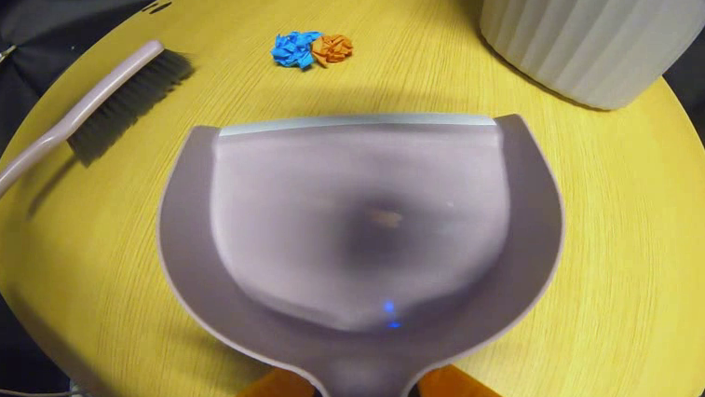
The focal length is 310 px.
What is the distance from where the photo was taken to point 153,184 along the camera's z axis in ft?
0.629

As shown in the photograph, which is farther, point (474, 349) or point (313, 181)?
point (313, 181)

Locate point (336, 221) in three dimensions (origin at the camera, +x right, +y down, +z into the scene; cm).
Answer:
(-0.9, 1.4, 16.2)

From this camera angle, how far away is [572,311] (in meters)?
0.130

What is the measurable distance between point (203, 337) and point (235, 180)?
0.110 metres

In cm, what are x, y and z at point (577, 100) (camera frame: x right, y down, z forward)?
(19.0, -10.2, 19.0)

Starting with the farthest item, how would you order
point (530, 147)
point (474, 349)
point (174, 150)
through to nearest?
point (174, 150)
point (530, 147)
point (474, 349)

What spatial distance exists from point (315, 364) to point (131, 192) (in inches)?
7.86

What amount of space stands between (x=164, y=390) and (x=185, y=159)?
6.58 inches

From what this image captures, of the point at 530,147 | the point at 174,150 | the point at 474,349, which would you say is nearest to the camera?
the point at 474,349

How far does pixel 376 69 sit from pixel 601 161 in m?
0.199

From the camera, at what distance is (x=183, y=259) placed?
131 millimetres

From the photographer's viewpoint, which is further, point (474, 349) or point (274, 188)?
point (274, 188)

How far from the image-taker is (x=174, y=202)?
0.474ft

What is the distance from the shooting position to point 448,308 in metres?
0.137

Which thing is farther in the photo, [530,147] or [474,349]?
[530,147]

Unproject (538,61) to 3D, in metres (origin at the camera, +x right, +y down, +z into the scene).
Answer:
(0.148, -0.131, 0.184)

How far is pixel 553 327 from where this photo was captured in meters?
0.128

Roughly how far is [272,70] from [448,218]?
20.1 centimetres

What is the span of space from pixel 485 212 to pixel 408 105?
0.103 meters

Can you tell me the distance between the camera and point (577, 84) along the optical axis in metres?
0.173

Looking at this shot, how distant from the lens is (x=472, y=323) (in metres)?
0.117

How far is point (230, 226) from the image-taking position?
16.5cm
